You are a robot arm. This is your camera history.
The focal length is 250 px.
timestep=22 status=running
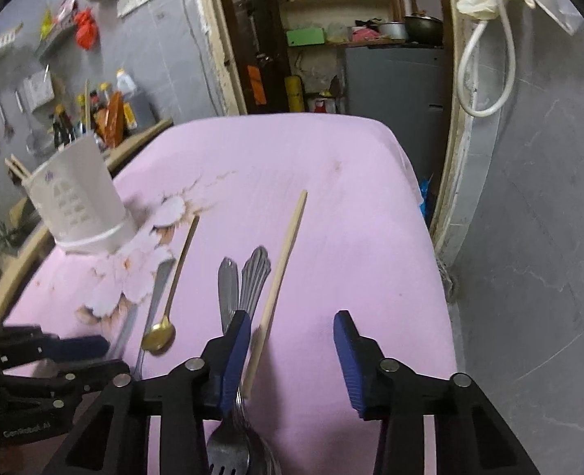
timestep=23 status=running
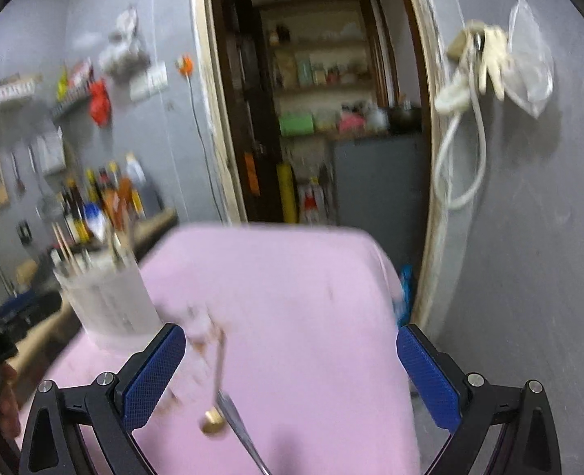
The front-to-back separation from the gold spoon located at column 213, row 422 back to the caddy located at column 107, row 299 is 5.1 centimeters.
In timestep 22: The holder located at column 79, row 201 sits 19.0 centimeters from the camera.
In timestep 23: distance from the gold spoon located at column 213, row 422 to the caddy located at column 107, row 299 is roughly 19.1 centimeters
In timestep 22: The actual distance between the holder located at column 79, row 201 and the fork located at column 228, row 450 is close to 26.1 centimeters.
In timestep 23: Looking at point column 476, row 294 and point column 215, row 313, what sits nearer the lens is point column 215, row 313.
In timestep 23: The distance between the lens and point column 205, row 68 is 64.2 centimeters.
